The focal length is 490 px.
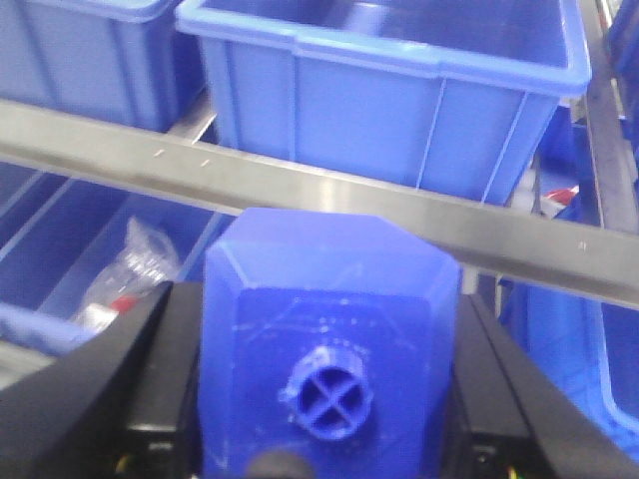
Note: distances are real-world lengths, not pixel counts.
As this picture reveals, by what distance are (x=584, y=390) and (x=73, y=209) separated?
988 millimetres

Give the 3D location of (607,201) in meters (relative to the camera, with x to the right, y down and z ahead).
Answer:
(0.304, -0.017, 0.505)

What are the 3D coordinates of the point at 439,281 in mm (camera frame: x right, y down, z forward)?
(23, 11, 84)

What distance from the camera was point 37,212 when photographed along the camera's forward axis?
1010 millimetres

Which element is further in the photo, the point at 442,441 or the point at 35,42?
the point at 35,42

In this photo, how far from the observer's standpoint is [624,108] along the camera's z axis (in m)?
0.575

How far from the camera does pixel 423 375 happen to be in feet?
0.269

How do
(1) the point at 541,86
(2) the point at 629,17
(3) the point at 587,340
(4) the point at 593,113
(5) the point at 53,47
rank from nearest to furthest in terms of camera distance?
(1) the point at 541,86
(2) the point at 629,17
(5) the point at 53,47
(4) the point at 593,113
(3) the point at 587,340

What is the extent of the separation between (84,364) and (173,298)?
30mm

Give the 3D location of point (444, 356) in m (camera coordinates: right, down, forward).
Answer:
(0.023, 0.024, 0.085)

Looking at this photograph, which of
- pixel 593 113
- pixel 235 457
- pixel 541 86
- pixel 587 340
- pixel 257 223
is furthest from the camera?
pixel 587 340

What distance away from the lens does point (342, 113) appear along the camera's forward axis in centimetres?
46.4

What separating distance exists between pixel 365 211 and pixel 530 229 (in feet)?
0.526

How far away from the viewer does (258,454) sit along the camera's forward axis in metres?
0.081

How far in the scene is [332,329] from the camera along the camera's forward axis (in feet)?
0.261

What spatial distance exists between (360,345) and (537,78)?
0.383 metres

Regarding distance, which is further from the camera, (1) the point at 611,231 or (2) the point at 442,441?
(1) the point at 611,231

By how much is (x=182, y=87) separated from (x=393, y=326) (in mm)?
547

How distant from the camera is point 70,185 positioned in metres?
1.030

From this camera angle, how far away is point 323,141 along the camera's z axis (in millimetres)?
488

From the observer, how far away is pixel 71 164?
57.8 centimetres

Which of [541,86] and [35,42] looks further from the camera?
[35,42]
